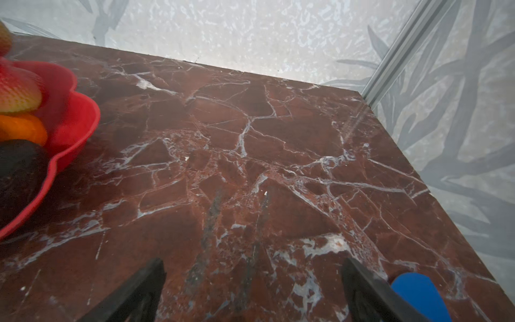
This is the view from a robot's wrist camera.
Lateral offset direction of the red scalloped fruit bowl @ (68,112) relative to the TCP: left or right?
Left
how much further forward from the fingertips to the red scalloped fruit bowl
12.6 cm
